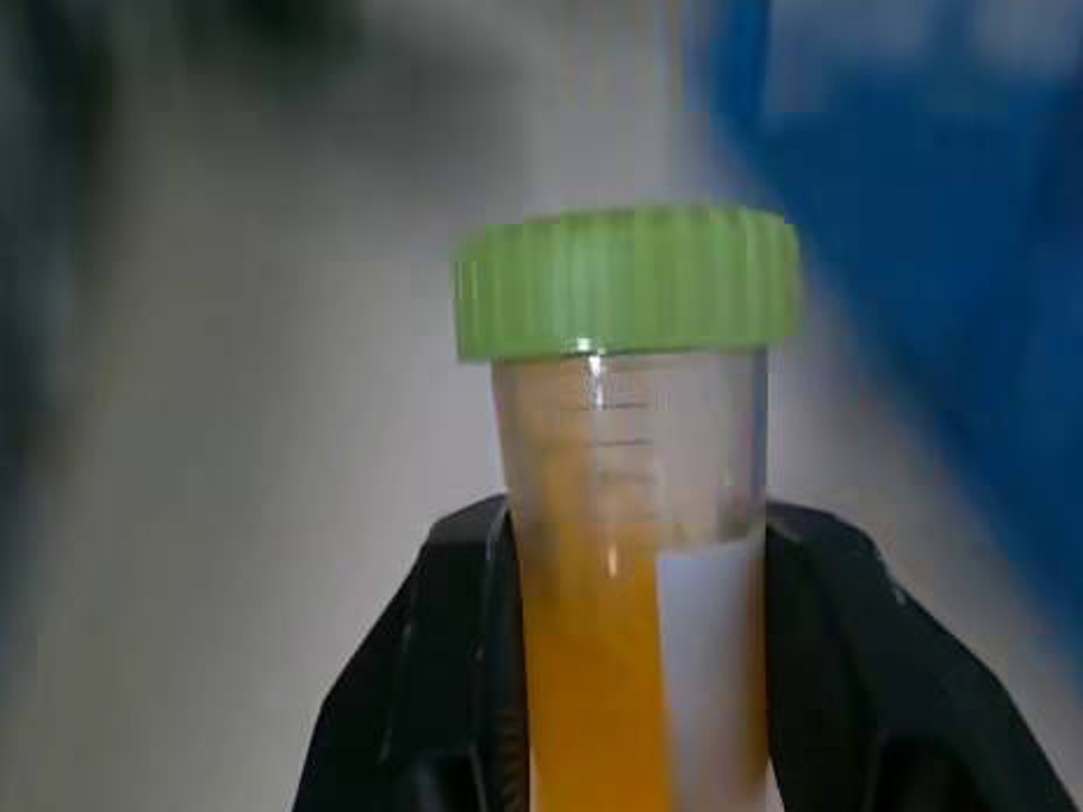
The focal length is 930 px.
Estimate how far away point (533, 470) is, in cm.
8.6
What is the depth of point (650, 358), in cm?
7.9
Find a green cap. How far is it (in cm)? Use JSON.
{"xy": [629, 278], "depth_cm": 7.5}
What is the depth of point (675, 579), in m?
0.08
